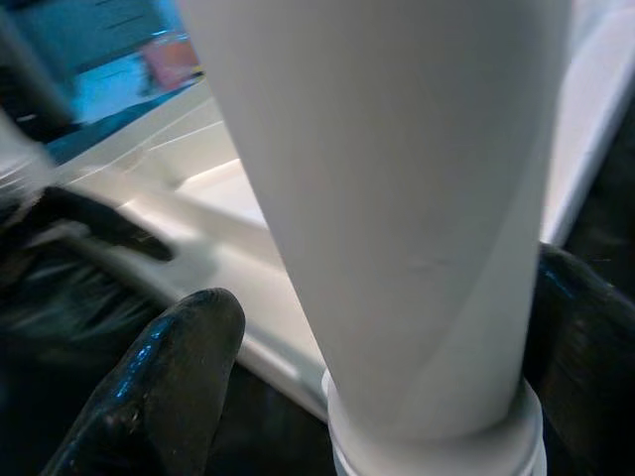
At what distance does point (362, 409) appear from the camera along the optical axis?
0.237 feet

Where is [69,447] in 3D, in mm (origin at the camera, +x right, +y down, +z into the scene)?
(-35, 30, 56)

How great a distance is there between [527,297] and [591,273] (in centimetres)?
1.5

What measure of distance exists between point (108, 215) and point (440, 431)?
21.2 cm

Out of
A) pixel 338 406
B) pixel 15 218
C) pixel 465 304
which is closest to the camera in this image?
pixel 465 304

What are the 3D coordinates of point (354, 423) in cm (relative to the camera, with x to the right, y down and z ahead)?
(0.7, 3.6, 7.6)

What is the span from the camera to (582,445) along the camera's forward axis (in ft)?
0.207

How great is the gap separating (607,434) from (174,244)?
235mm

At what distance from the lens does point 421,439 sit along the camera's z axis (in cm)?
7.1

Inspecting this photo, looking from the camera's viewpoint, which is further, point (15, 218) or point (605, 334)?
point (15, 218)

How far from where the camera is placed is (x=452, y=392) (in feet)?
0.213

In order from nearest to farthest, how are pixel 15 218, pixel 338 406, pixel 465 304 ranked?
pixel 465 304 → pixel 338 406 → pixel 15 218

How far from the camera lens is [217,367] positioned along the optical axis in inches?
3.20

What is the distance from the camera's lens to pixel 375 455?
0.074m

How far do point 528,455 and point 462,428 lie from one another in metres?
0.014

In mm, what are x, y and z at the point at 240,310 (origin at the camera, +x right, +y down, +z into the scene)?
(-19, 19, 98)

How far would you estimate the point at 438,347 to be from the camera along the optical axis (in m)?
0.060

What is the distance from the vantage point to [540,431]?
0.248ft

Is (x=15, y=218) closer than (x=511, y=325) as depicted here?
No

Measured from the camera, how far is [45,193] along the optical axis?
214mm

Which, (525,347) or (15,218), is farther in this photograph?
(15,218)

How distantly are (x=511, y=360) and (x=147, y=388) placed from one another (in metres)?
0.060

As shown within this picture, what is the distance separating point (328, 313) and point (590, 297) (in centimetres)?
4.3
